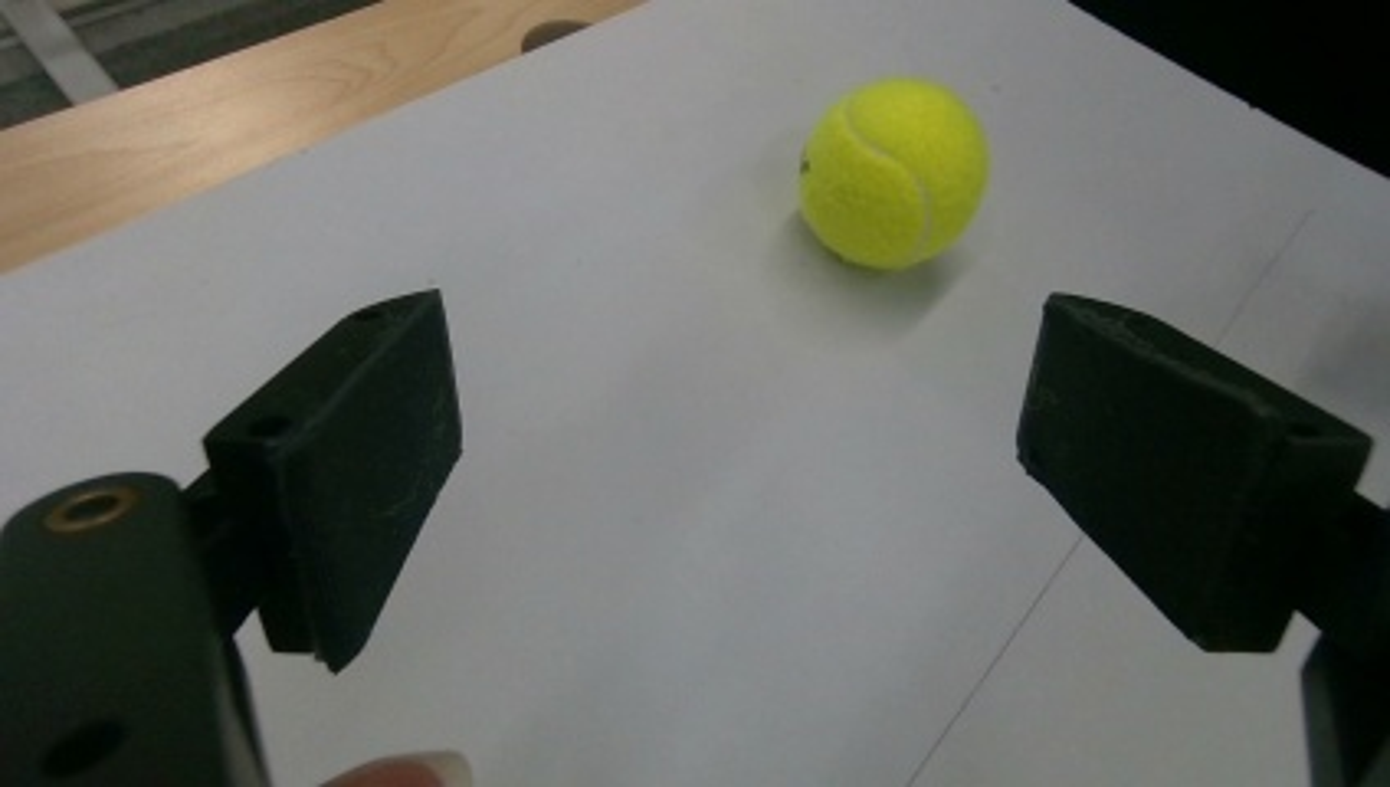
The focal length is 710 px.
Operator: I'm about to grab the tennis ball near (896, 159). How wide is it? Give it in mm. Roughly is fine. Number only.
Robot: 64
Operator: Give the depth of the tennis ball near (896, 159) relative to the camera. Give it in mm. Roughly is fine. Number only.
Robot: 232
